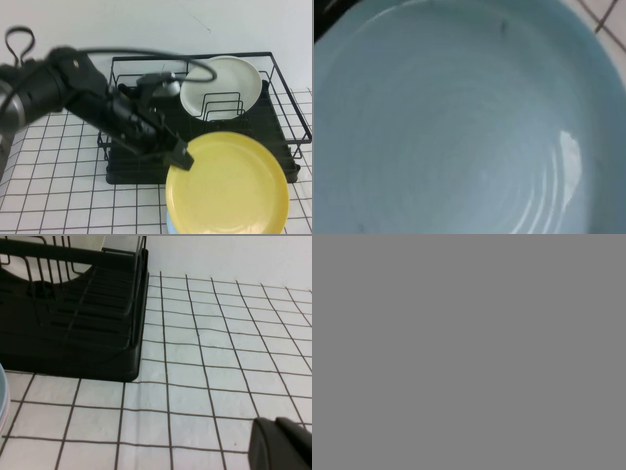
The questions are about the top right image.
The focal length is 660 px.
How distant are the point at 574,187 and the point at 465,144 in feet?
0.256

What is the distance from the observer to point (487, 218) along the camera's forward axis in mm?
350

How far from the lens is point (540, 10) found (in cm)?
36.3

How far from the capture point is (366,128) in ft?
1.026

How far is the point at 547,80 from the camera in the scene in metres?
0.381

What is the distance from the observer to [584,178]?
38.9 cm

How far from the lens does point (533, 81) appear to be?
1.241 feet

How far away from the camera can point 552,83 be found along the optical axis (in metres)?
0.382

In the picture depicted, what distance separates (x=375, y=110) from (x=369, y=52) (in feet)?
0.092

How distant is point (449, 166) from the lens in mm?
340

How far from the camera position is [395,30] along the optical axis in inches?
12.93

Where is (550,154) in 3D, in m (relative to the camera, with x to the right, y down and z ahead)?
(0.046, 0.021, 0.380)

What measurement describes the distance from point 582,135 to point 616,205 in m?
0.045

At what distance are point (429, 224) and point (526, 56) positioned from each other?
112 mm

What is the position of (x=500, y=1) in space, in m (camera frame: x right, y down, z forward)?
(0.017, -0.062, 0.355)

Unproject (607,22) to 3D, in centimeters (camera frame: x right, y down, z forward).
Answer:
(9.5, -6.6, 46.0)

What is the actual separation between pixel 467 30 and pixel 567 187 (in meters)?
0.108

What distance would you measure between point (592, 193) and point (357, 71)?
0.159 metres
